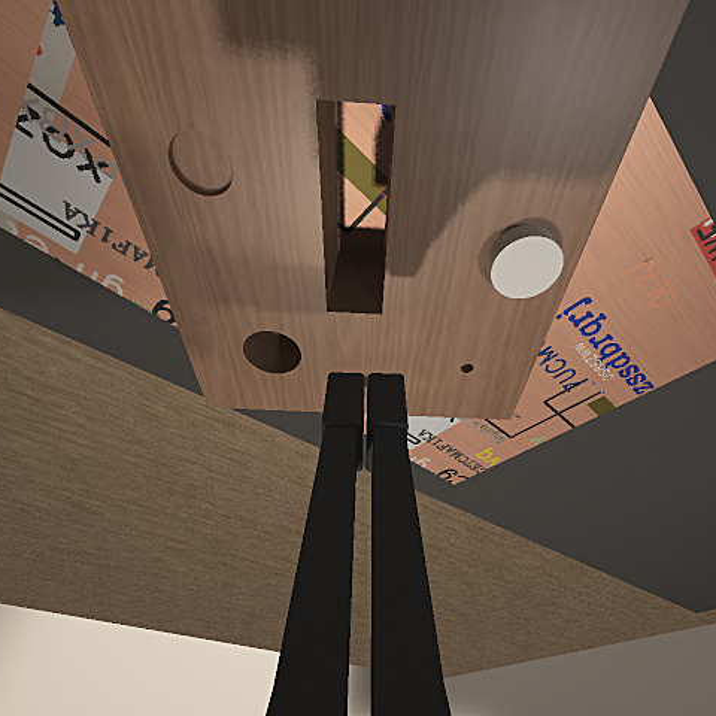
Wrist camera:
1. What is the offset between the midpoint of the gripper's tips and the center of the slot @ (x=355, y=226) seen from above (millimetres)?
25 millimetres
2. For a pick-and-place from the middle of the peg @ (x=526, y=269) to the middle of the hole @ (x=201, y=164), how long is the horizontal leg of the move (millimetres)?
104 millimetres
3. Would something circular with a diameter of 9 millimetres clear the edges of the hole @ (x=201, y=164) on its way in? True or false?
True
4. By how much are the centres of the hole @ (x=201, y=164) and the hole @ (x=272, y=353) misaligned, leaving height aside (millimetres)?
75 millimetres
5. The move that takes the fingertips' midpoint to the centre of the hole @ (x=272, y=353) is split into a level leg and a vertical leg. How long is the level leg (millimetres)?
52 millimetres
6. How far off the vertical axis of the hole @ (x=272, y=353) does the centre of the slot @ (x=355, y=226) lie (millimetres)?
67 millimetres
